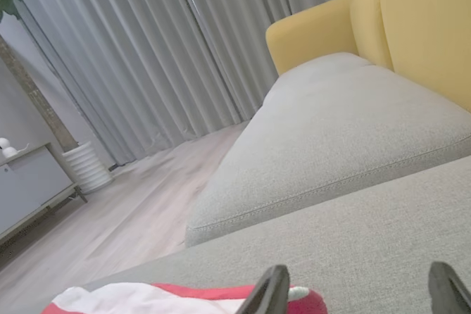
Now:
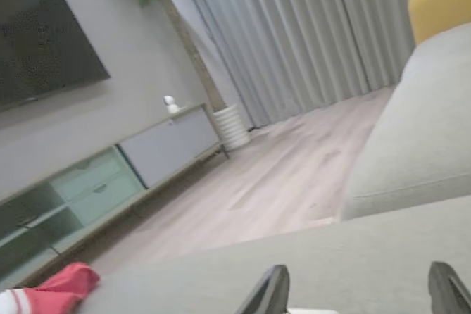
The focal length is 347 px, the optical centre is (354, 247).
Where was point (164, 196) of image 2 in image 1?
[6, 253]
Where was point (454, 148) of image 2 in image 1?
[284, 173]
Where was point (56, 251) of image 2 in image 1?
out of view
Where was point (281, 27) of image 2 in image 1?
[137, 60]
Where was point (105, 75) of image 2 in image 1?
out of view
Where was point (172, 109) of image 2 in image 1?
[7, 153]
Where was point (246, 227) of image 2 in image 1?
[106, 275]
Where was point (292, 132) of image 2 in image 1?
[160, 167]
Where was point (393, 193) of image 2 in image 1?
[231, 220]
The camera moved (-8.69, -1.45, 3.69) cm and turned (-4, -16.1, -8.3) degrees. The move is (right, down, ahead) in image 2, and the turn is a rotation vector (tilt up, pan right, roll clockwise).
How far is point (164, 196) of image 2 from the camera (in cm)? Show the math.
In image 1: (6, 253)
Lens distortion: too large to triangulate
Estimated depth ≈ 263.6 cm
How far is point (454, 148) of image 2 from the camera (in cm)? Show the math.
In image 1: (284, 173)
Lens distortion: small
Corrected for the turn = (284, 173) rotated by (4, 16.1, 8.3) degrees = (395, 146)
Parallax in x = 395 - 454 = -59 px
Pixels from centre = 395 - 354 = 41 px
Depth = (focal length · move right - pixels from centre · move ahead) / parallax = (347 · (-8.69) - 41 · 3.69) / (-59) = (-3015.43 - 151.29) / (-59) = -3166.72 / (-59) = 53.7 cm
